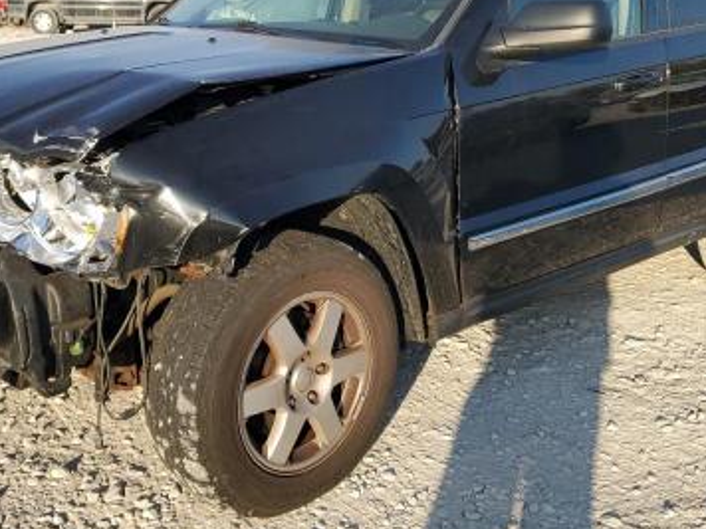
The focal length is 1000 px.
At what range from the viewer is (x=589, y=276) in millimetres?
4204

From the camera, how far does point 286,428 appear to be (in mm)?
3187

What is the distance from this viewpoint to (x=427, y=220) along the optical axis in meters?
3.37

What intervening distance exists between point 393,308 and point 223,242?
0.83 meters

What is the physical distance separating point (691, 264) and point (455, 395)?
2325mm

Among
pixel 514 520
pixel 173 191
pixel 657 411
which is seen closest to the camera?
pixel 173 191

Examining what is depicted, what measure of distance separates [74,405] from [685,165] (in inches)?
111

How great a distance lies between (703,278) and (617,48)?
1978mm

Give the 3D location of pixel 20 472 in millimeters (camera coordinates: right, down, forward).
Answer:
(-1143, 714, 3479)

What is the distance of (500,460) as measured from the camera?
3594mm

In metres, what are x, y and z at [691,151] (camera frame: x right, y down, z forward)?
(1.52, -0.51, 4.52)

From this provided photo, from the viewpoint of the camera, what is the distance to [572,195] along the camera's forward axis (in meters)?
3.93

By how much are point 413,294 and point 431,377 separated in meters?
0.88

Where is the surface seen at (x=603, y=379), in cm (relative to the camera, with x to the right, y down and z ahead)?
(105, 48, 427)

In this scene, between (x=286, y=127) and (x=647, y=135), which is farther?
(x=647, y=135)

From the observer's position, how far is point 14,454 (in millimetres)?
3592

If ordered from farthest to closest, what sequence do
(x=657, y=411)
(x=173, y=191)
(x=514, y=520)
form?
(x=657, y=411) > (x=514, y=520) > (x=173, y=191)

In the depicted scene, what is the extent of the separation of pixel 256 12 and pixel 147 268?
1.78 metres

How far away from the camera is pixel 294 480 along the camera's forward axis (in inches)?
127

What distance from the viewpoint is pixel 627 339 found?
15.3ft

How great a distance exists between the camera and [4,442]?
12.0 ft

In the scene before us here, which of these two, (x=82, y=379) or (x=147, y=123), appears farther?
(x=82, y=379)

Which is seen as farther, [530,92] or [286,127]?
[530,92]
